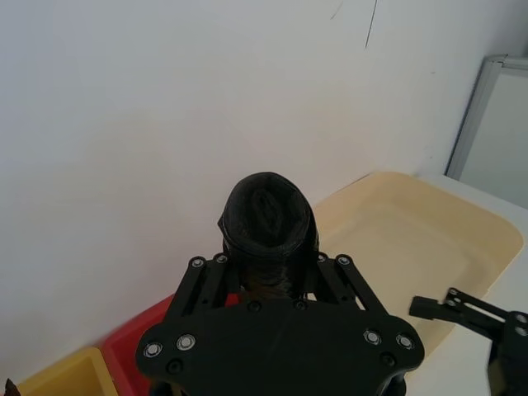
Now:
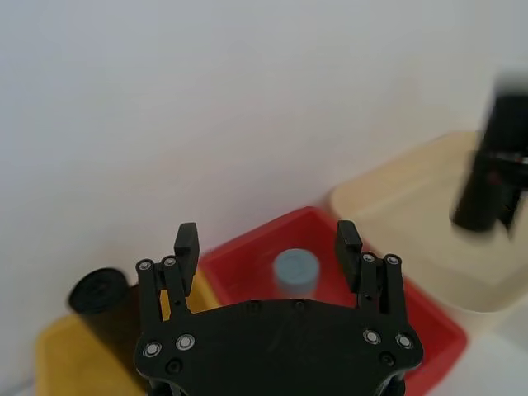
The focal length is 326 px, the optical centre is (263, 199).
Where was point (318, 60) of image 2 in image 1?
[251, 111]
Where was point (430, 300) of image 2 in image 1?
hidden
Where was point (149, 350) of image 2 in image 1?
on the gripper
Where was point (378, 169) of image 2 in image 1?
[326, 209]
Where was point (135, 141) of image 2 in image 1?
[34, 216]
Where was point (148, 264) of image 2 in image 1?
on the gripper
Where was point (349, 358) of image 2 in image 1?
on the gripper
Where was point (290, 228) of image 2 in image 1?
hidden
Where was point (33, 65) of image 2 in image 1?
out of view
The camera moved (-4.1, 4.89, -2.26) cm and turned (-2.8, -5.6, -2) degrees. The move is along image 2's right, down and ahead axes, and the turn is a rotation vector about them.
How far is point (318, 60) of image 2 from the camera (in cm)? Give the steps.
Match in image 1: (251, 111)
Lens distortion: small
With the camera's turn undone = (251, 111) rotated by (2.8, 5.6, 2) degrees = (286, 94)
Disparity in y = 94 − 60 = 34 px
Pixels from centre = 94 − 199 = -105 px
Depth = (focal length × move down − pixels from centre × move ahead) ÷ disparity = (326 × 4.89 − (-105) × (-2.26)) ÷ 34 = (1594.14 − 237.3) ÷ 34 = 1356.84 ÷ 34 = 39.9 cm
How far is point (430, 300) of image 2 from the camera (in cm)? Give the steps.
Match in image 1: hidden, so can't triangulate
Estimated depth ≈ 35.7 cm
